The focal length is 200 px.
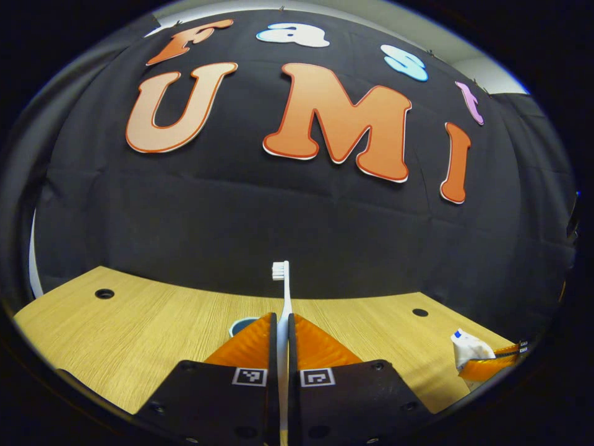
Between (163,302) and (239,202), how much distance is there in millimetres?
331

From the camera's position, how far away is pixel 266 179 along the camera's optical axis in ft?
1.382

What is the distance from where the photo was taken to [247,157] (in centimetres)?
40.3

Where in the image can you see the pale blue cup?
[239,324]

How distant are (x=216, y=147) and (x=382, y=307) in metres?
0.642

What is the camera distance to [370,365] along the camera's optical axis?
0.198 ft

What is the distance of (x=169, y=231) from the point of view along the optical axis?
41.1 cm

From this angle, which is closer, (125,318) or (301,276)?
(125,318)

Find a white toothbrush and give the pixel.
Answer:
(286, 291)

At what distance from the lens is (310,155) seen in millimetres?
420

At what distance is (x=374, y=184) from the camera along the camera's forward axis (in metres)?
0.461

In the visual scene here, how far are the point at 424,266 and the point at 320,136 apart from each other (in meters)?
0.561

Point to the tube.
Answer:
(467, 349)

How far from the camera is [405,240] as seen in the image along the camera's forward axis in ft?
1.678

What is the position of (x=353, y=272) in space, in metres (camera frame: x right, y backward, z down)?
(0.158, -0.515, 0.154)

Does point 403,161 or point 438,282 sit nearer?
point 403,161

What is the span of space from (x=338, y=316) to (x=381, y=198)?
35.5 cm

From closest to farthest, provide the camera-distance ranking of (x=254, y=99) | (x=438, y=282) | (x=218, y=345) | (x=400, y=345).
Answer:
(x=218, y=345) < (x=400, y=345) < (x=254, y=99) < (x=438, y=282)

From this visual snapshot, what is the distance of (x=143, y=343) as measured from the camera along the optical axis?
0.670 feet

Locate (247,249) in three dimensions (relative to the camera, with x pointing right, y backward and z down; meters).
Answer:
(-0.117, -0.453, 0.072)
